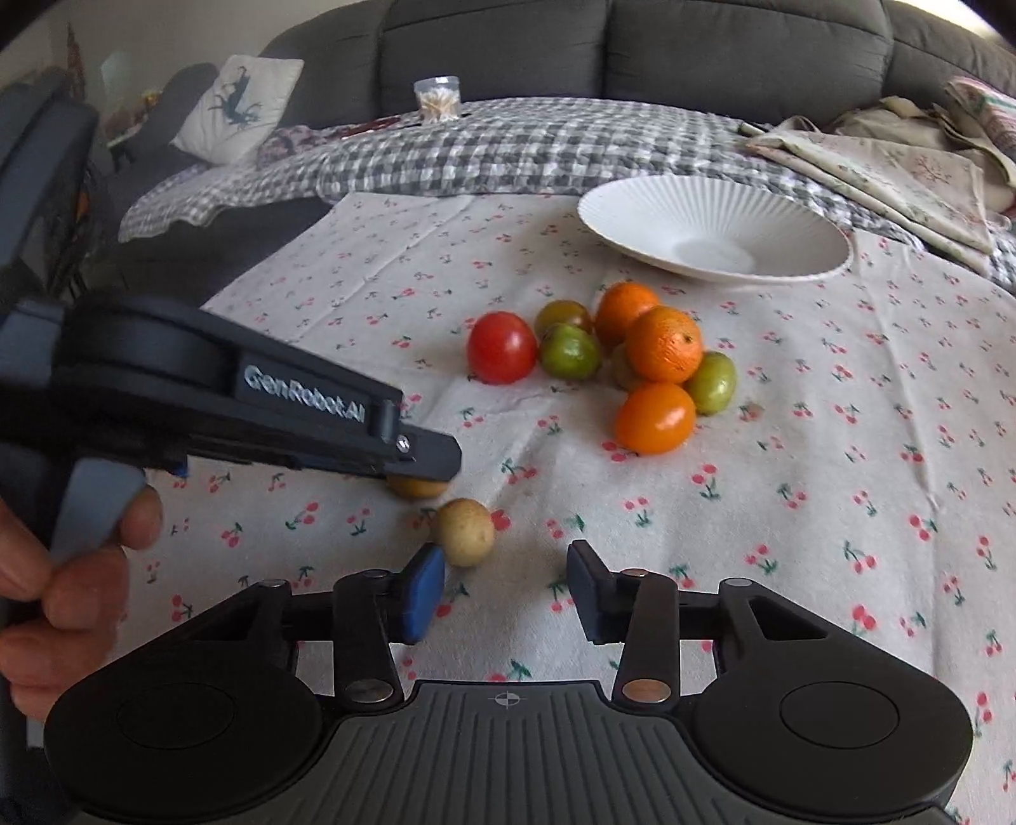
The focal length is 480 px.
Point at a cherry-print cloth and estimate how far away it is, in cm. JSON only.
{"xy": [826, 445], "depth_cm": 19.3}
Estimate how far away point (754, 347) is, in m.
0.255
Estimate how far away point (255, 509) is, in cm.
21.0
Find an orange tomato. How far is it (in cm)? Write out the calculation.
Location: (655, 417)
Endpoints: (654, 455), (656, 382)
Size in the image = √((656 - 654)² + (455 - 382)²) = 73 px
True size ≈ 3.2 cm
Distance = focal length × true size / size in the image = 480 × 3.2 / 73 = 21.0 cm
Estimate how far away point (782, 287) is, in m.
0.303
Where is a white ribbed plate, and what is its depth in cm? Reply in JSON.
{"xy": [642, 216], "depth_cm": 36.0}
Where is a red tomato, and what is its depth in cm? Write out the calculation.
Location: (502, 348)
Endpoints: (502, 311), (502, 385)
Size in the image = 385 - 311 = 74 px
True size ≈ 3.9 cm
Distance = focal length × true size / size in the image = 480 × 3.9 / 74 = 25.3 cm
